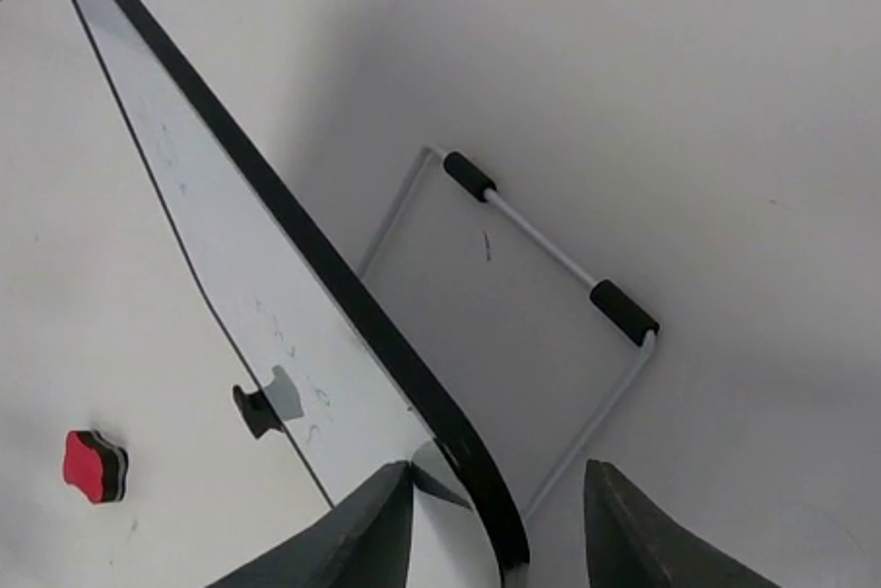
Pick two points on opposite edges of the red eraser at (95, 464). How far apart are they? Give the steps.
True size ~ 5.1 cm
Edges: (95, 431), (95, 503)
Size in pixels = 503 - 431 = 72 px
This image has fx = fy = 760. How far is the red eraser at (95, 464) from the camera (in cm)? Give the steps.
Distance = focal length * true size / size in pixels = 760 * 5.1 / 72 = 53.8 cm
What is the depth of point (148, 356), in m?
0.517
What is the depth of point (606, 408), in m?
0.272
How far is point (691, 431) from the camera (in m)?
0.251
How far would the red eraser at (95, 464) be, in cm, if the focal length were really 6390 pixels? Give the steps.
Distance = focal length * true size / size in pixels = 6390 * 5.1 / 72 = 452.6 cm
